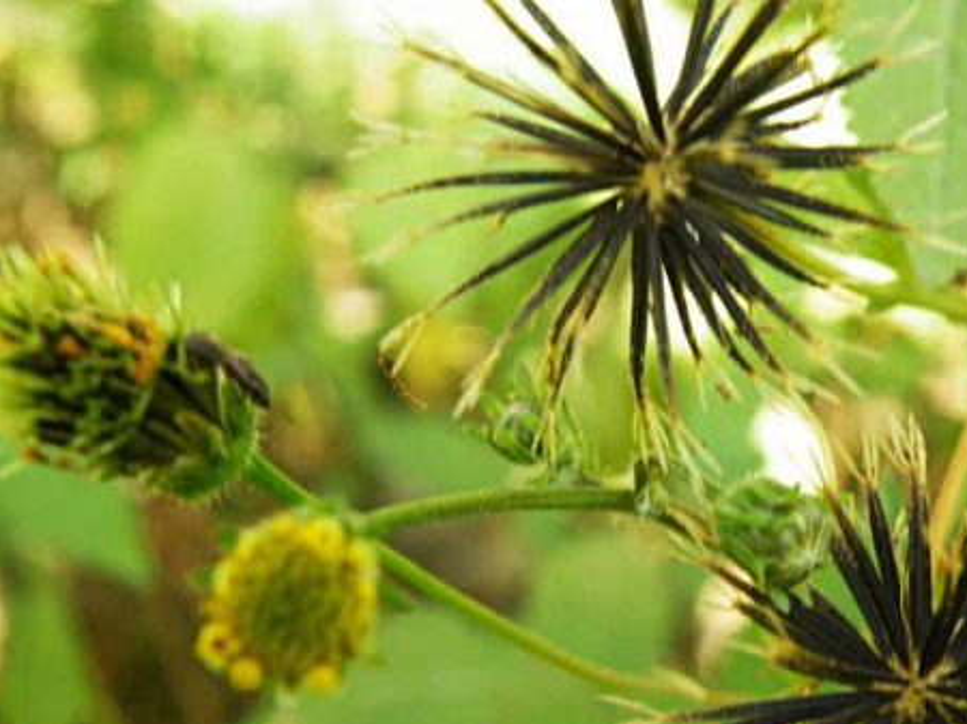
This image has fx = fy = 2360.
How much is the distance from the yellow disc floret near (289, 604) to the branching stem near (527, 634) in cm?
Answer:
1.8 centimeters
How wide must the gripper open to fit around the branching stem near (527, 634) in cm?
Answer:
0.1 centimeters
